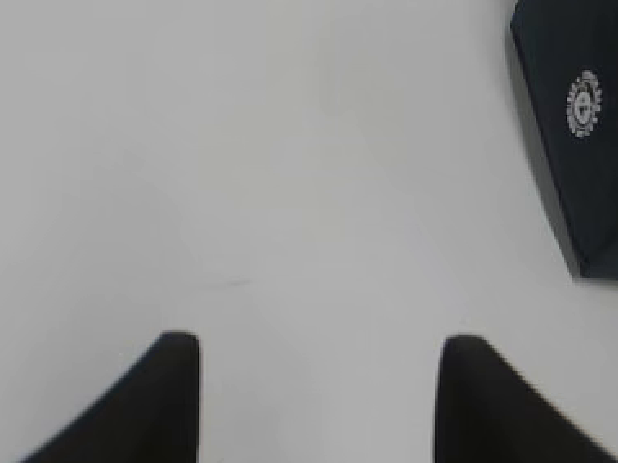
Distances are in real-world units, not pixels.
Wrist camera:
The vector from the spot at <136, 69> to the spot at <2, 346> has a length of 0.21 m.
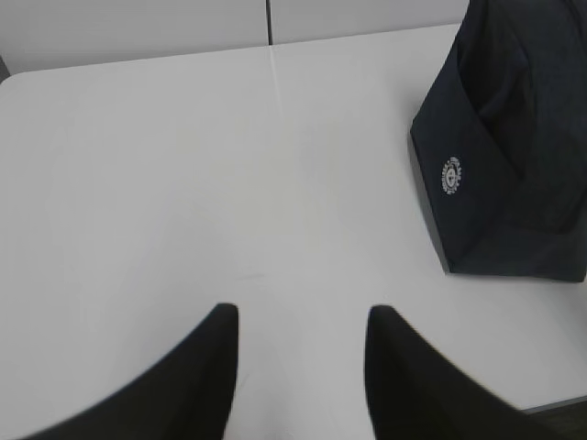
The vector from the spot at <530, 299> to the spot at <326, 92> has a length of 0.37 m.
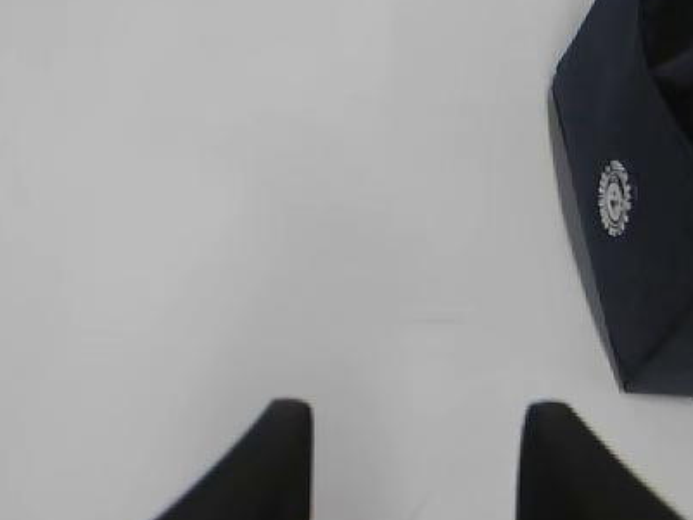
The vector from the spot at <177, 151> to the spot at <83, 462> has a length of 0.19 m.
